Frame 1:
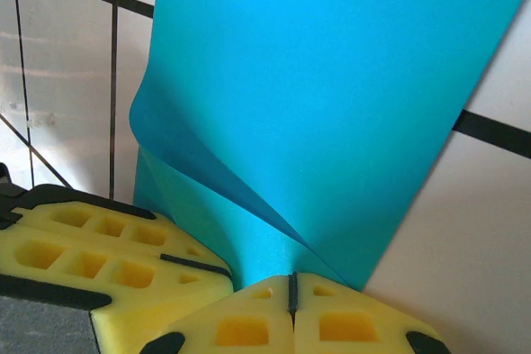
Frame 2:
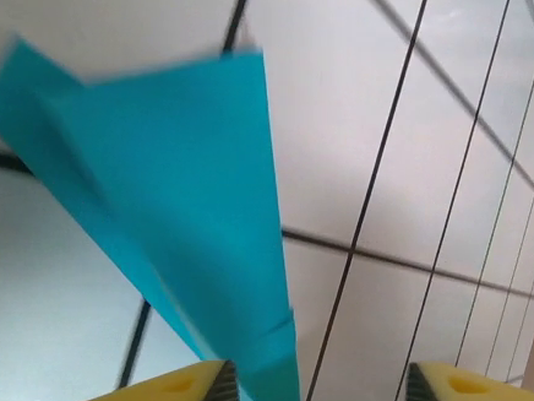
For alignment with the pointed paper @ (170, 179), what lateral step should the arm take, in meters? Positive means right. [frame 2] -0.041
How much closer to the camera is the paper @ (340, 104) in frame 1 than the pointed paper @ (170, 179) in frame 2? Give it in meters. 0.056
